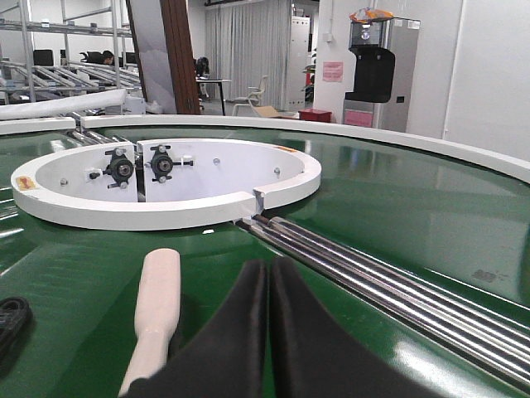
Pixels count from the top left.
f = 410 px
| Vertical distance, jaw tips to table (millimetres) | 197 |
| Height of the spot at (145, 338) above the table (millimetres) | 63 |
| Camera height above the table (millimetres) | 261 |
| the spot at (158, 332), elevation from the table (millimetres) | 62 |
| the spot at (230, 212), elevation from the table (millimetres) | 21 |
